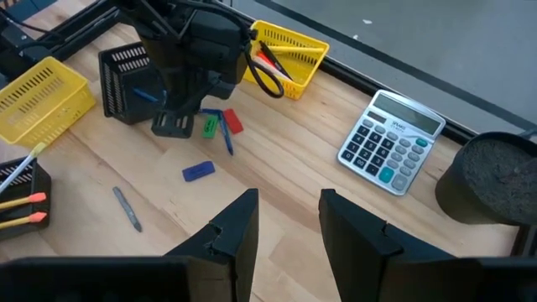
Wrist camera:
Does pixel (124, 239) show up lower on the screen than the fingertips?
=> yes
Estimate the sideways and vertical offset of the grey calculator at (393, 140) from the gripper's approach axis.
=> right by 19 centimeters / down by 8 centimeters
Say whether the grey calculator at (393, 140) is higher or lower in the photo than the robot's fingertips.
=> higher
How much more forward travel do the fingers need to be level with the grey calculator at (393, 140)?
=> approximately 32 centimeters
